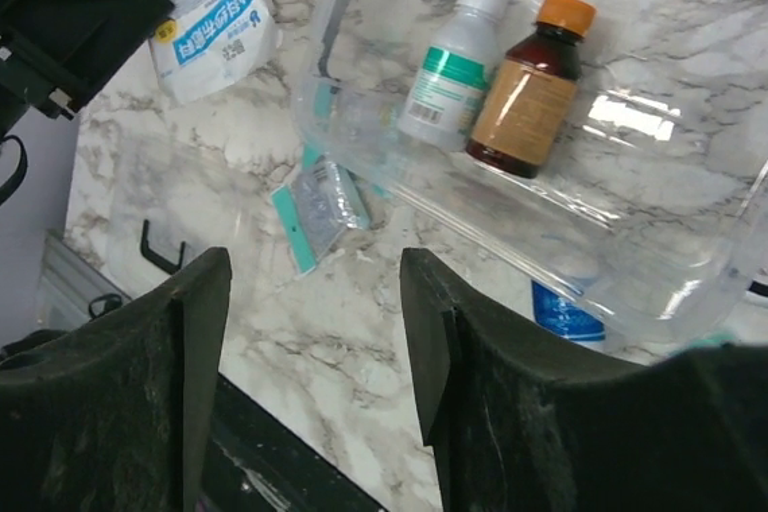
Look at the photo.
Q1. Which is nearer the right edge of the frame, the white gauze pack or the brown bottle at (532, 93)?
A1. The brown bottle.

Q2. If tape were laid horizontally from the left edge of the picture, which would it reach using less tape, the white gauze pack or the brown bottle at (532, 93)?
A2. The white gauze pack.

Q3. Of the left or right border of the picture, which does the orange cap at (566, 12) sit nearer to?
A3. Right.

